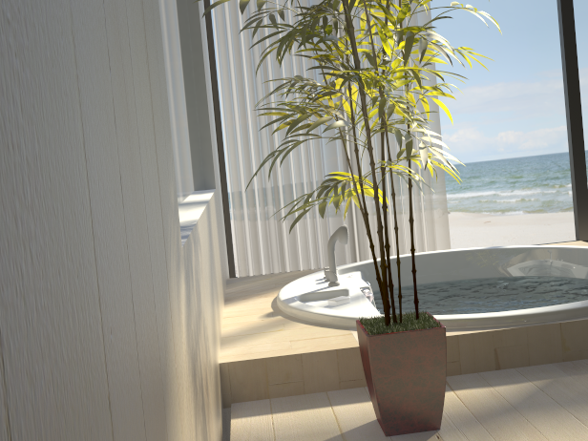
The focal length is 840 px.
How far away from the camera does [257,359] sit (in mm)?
2570

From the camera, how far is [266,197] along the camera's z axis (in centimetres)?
460

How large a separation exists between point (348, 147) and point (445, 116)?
35.3 ft

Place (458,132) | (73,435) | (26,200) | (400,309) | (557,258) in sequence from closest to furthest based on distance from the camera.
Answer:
(26,200) → (73,435) → (400,309) → (557,258) → (458,132)

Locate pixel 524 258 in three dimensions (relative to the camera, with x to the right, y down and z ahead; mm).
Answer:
(1115, 183, 4048)

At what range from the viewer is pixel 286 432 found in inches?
89.3

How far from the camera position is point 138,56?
1098 millimetres

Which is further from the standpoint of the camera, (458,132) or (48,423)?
(458,132)

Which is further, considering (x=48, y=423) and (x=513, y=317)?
(x=513, y=317)

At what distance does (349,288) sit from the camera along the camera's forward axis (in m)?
3.59

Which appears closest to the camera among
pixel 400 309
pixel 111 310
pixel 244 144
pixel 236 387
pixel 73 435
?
pixel 73 435

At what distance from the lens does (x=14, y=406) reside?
16.5 inches

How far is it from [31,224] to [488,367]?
2.31 m

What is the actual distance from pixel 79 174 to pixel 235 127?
3948 mm

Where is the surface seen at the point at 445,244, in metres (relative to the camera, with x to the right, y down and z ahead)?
(0.85, 0.14, 4.70)

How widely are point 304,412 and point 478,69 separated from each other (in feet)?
43.7

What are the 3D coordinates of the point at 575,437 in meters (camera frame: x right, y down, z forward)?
(0.67, 0.52, 2.01)

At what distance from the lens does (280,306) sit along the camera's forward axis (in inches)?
130

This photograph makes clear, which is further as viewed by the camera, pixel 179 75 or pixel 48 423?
pixel 179 75

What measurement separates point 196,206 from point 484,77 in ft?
42.8

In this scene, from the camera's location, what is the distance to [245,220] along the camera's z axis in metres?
4.62

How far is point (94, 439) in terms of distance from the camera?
0.61m

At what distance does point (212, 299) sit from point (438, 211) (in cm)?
245
